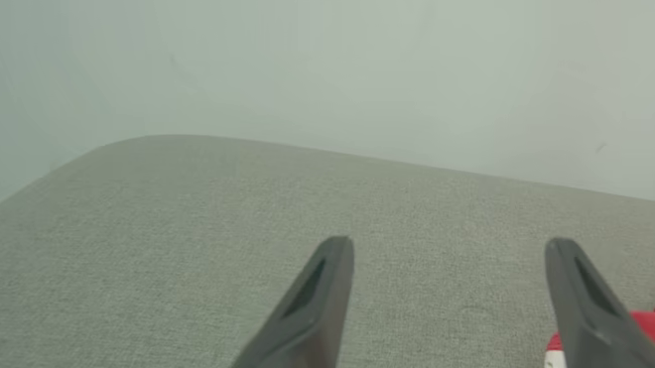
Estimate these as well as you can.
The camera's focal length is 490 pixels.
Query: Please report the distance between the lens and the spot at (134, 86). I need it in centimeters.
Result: 73.3 cm
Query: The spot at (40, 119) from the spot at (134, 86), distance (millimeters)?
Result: 158 mm
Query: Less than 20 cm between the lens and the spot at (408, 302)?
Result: no
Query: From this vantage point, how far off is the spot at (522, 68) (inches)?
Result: 24.2 in
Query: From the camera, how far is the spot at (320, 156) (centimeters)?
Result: 51.1 cm
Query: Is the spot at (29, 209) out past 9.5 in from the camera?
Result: yes
